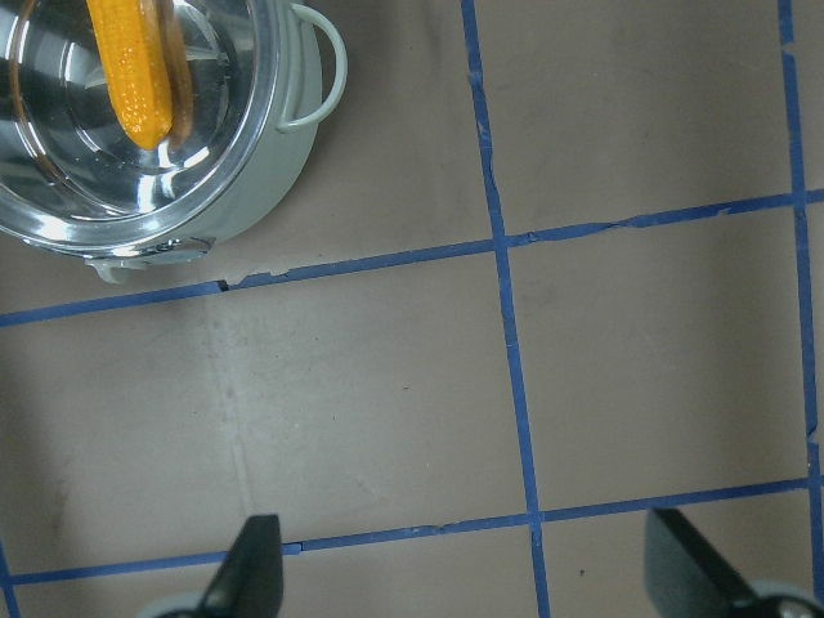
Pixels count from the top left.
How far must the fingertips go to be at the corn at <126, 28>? 15.2 in
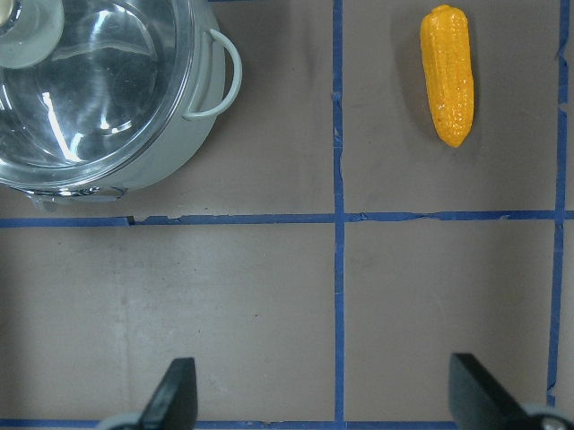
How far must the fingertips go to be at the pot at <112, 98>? 13.6 in
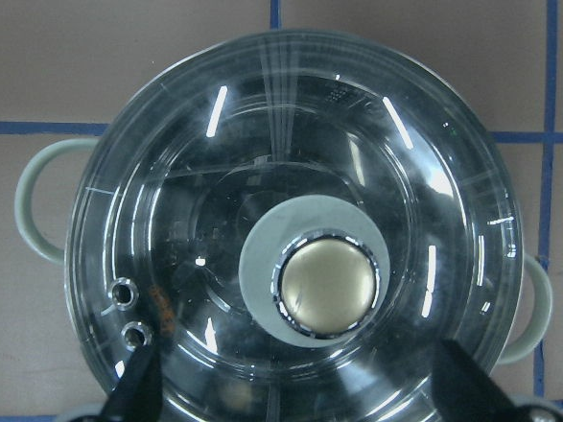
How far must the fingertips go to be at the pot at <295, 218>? 2.1 in
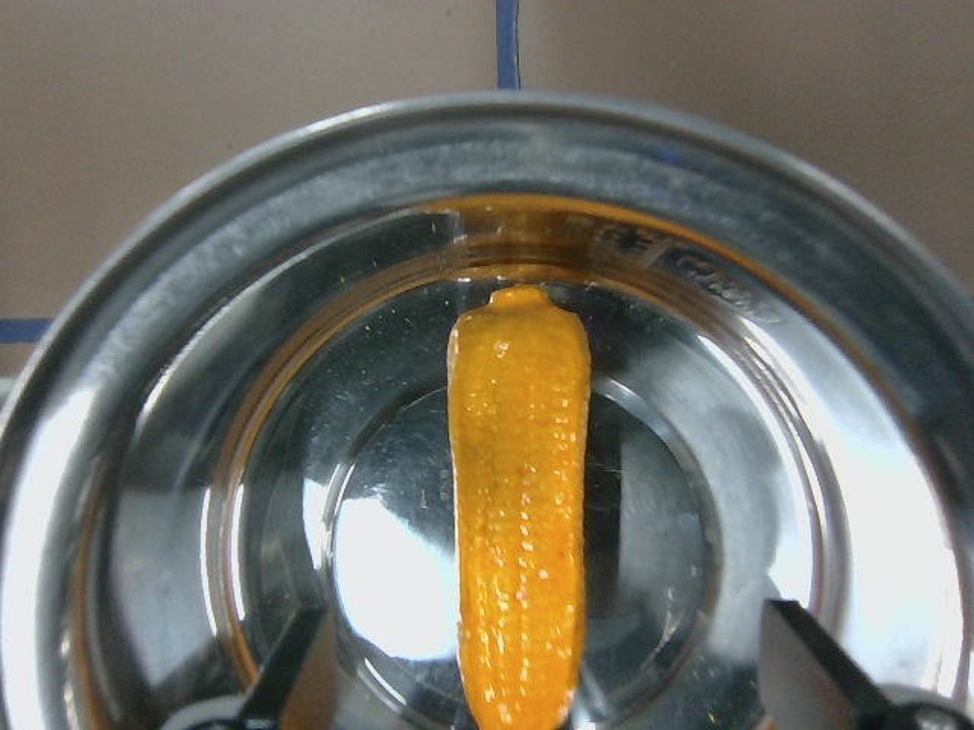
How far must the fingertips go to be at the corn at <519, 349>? 3.1 in
